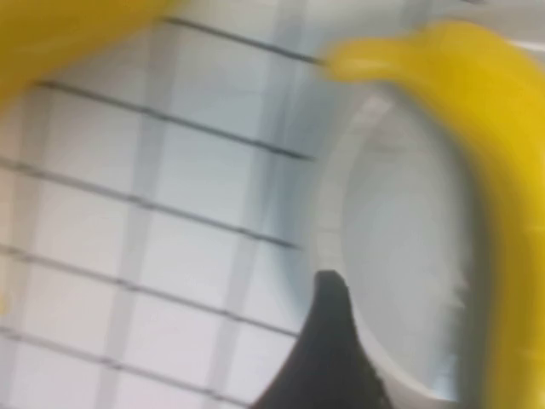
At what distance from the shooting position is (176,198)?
0.752ft

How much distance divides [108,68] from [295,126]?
84 millimetres

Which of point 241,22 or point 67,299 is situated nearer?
point 241,22

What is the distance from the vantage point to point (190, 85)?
0.222 m

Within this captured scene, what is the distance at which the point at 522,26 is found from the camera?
0.203m

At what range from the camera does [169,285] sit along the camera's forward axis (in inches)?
9.33

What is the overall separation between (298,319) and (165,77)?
0.122 m

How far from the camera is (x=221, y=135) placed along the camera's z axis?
22.5cm

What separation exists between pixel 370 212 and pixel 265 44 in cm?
8.4

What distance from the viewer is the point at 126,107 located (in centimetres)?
22.5

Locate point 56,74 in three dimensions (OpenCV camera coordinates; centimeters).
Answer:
(-9.3, -6.1, 22.7)

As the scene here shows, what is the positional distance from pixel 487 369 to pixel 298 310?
3.44 inches

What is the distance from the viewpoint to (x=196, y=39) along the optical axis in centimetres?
22.0

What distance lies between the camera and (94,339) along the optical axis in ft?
0.798

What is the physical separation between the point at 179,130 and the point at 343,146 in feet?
0.234

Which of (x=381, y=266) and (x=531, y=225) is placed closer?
(x=531, y=225)

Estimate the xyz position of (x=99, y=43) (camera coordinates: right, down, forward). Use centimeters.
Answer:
(-7.1, -7.2, 21.7)

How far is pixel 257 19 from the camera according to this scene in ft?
0.710

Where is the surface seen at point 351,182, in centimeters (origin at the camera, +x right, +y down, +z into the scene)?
(3.4, -1.4, 22.1)

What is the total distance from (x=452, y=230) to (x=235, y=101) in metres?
0.108

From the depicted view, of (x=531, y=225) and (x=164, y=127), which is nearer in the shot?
(x=531, y=225)
